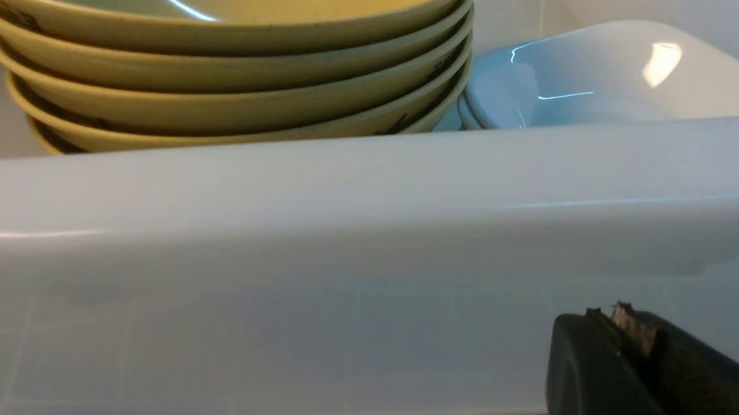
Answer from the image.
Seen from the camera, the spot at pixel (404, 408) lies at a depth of 0.23 m.
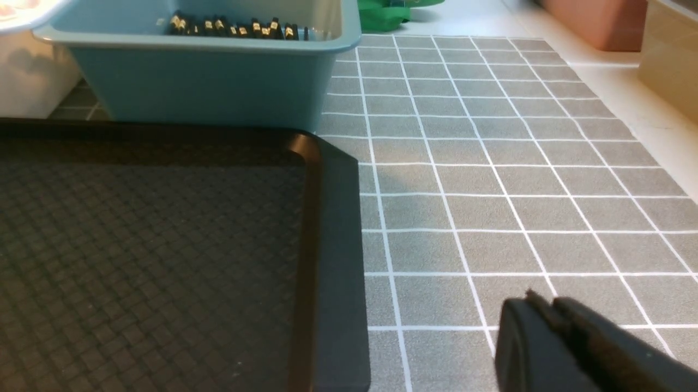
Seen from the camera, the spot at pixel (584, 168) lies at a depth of 0.43 m.
